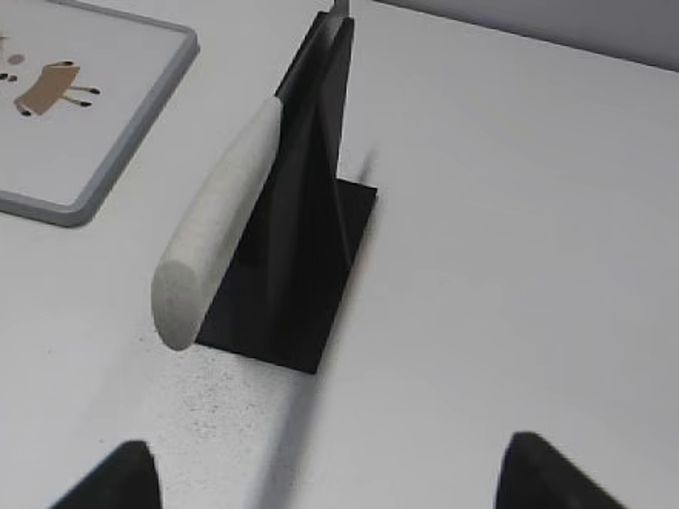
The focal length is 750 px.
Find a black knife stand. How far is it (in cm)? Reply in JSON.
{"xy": [271, 314], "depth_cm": 39.7}
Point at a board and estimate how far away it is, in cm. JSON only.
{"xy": [42, 134], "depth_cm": 49.5}
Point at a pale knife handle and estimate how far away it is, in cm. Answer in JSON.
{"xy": [190, 272], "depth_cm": 24.9}
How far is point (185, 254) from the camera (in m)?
0.251
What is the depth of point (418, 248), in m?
0.476
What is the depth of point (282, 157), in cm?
33.6
